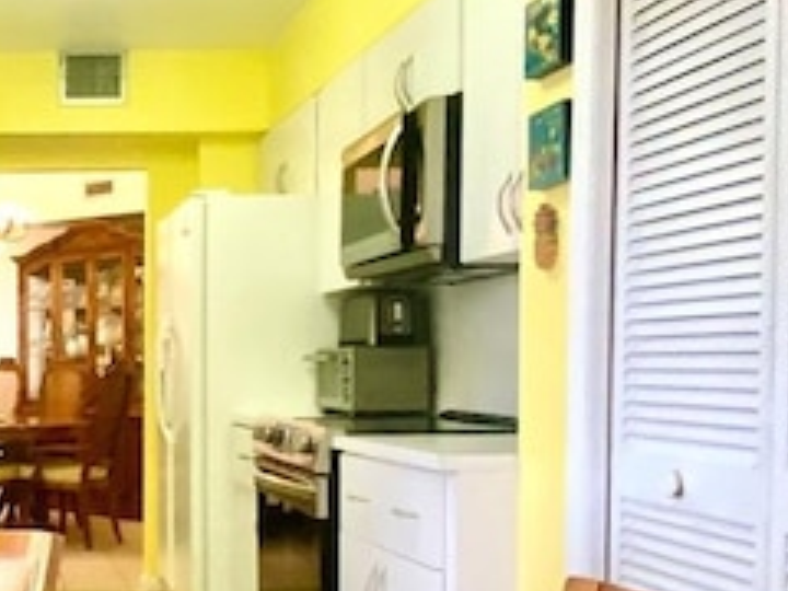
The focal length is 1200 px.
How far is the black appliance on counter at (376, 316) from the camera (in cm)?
401.2
